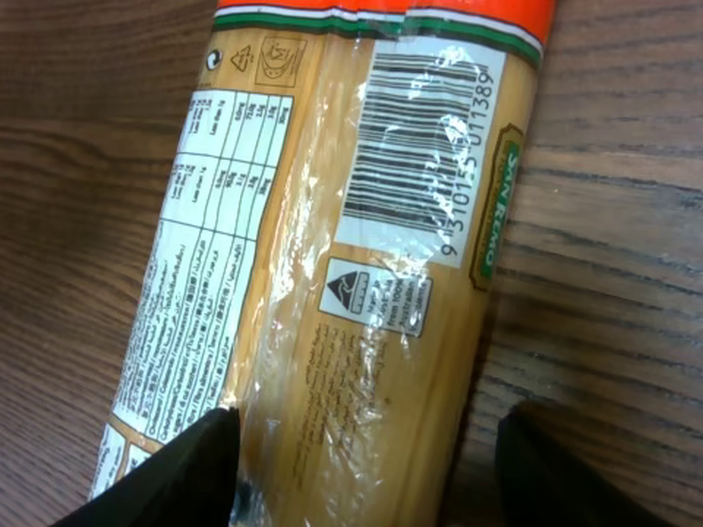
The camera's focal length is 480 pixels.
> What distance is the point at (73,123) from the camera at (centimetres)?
I'd say 19.3 cm.
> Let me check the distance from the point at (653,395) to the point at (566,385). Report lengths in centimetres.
It comes to 1.6 cm.
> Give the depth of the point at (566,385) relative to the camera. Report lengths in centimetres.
Around 9.9 cm.
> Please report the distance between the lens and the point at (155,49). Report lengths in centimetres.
Maybe 17.8 cm.
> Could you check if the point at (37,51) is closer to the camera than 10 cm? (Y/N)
N
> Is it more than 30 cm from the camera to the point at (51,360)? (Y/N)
N
